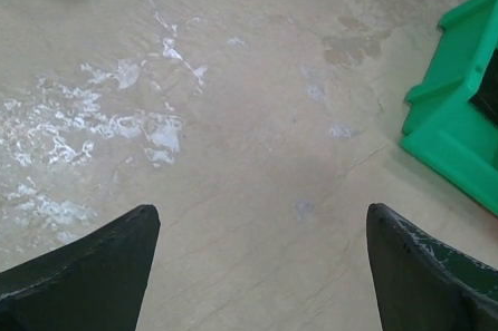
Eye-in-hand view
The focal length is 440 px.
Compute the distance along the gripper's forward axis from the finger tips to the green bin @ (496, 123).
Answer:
20.6 centimeters.
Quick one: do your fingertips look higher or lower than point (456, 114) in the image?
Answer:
Lower.
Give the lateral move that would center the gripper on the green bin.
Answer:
Right: 21.0 centimeters.
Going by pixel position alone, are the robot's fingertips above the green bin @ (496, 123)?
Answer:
No.
